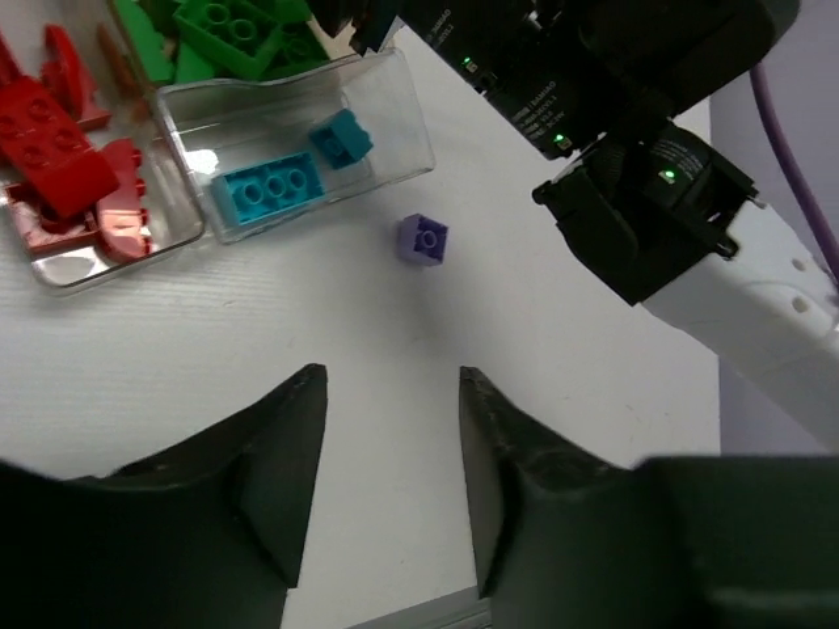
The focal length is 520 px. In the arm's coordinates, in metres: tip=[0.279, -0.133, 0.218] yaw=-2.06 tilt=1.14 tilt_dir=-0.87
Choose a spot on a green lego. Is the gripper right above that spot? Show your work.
Green lego: pixel (147, 42)
Spot straight below the gripper: (190, 377)
Gap right in the image ≈ -0.043 m
Gap up in the image ≈ 0.179 m
Image right, in the arm's axes = (cos(yaw), sin(yaw)) = (cos(-2.06), sin(-2.06)) = (-0.470, -0.883)
Image up, in the arm's axes = (-sin(yaw), cos(yaw)) = (0.883, -0.470)
Move = gap right × image right + gap up × image up = -0.043 × (-0.470, -0.883) + 0.179 × (0.883, -0.470) = (0.178, -0.046) m
Target = tip + move = (0.279, -0.133) + (0.178, -0.046) = (0.457, -0.179) m
Length of the move = √(0.178² + (-0.046)²) = 0.184 m
Lined up (within 0.02 m)? 0.184 ≥ 0.02, so no
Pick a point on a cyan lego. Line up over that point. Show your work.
Cyan lego: pixel (269, 189)
Spot straight below the gripper: (190, 377)
Gap right in the image ≈ 0.037 m
Gap up in the image ≈ 0.122 m
Image right, in the arm's axes = (cos(yaw), sin(yaw)) = (cos(-2.06), sin(-2.06)) = (-0.470, -0.883)
Image up, in the arm's axes = (-sin(yaw), cos(yaw)) = (0.883, -0.470)
Move = gap right × image right + gap up × image up = 0.037 × (-0.470, -0.883) + 0.122 × (0.883, -0.470) = (0.090, -0.090) m
Target = tip + move = (0.279, -0.133) + (0.090, -0.090) = (0.369, -0.223) m
Length of the move = √(0.090² + (-0.090)²) = 0.127 m
Lined up already (within 0.02 m)? 0.127 ≥ 0.02, so no
